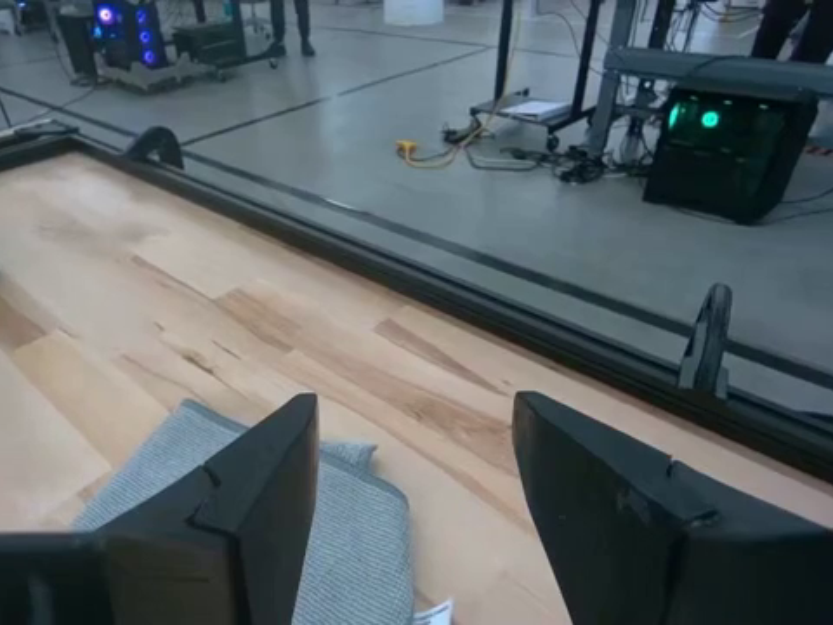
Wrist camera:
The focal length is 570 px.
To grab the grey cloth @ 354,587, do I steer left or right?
Left.
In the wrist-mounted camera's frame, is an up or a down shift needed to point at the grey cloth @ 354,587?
Down.
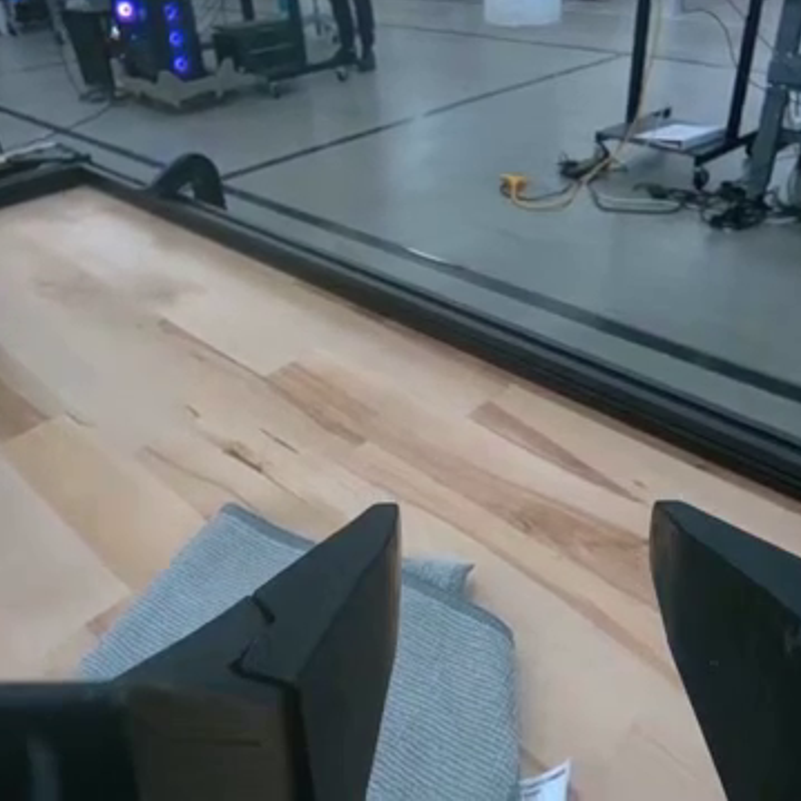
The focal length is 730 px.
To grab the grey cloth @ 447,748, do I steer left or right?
Left.
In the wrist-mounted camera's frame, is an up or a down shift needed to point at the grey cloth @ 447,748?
Down.
